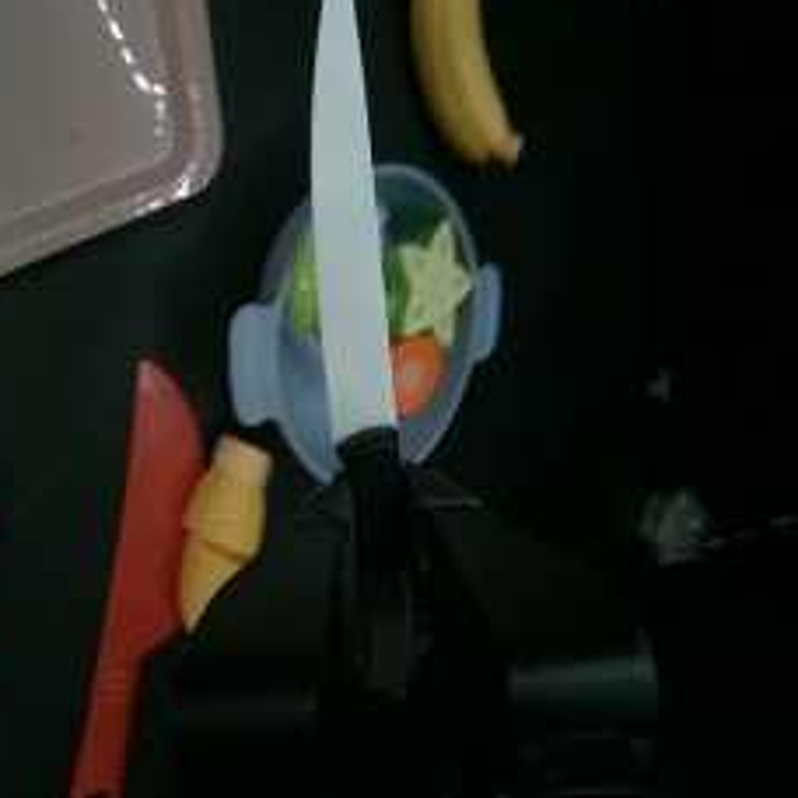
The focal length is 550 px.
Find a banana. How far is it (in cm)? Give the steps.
Location: (463, 71)
Edge pixels: (422, 84), (486, 67)
Span in the image = √((486 − 422)² + (84 − 67)²) = 66 px
Actual span ≈ 3.4 cm
Depth = focal length × actual span ÷ span in the image = 550 × 3.4 ÷ 66 = 28.3 cm
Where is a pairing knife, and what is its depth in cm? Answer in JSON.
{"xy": [134, 586], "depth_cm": 27.8}
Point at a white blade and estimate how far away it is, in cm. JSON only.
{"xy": [337, 194], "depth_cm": 11.5}
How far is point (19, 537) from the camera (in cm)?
24.5
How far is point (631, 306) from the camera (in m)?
0.474
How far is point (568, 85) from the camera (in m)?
0.376
